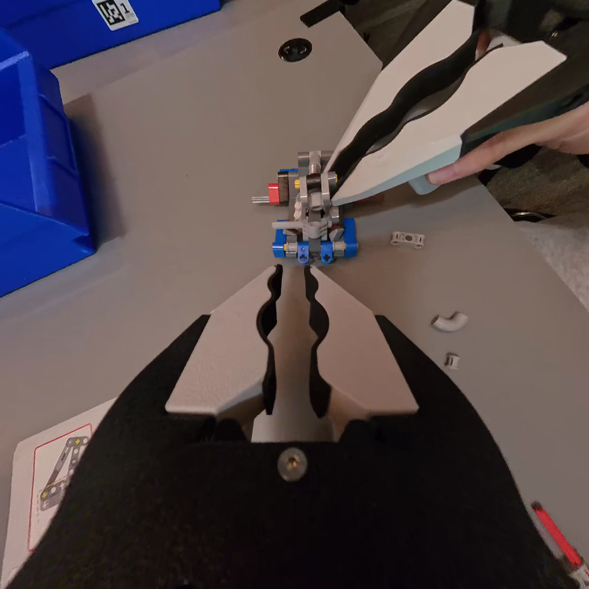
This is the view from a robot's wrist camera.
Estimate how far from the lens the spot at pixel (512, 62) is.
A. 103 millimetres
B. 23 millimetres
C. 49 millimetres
A. 103 millimetres
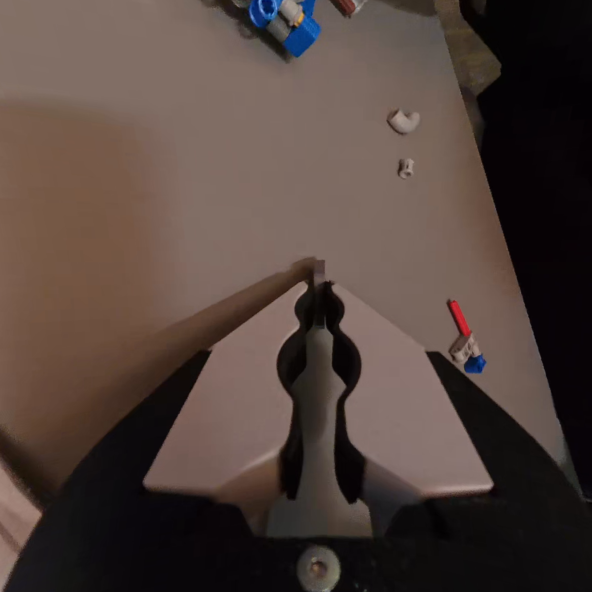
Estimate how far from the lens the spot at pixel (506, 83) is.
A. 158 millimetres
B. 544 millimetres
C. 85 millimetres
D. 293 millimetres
D. 293 millimetres
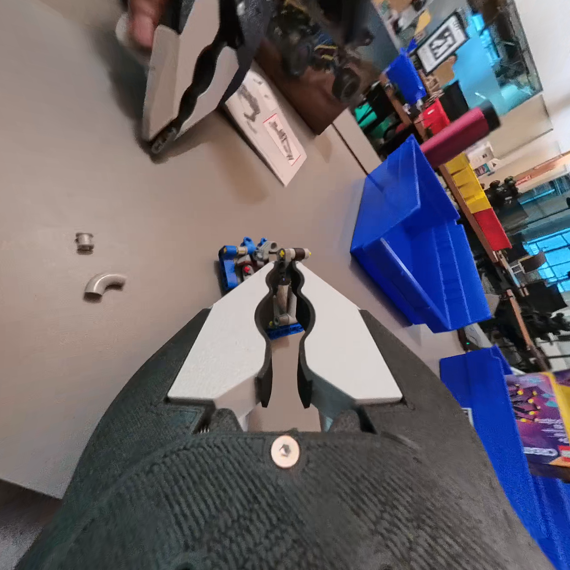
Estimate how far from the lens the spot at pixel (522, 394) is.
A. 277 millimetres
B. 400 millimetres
B. 400 millimetres
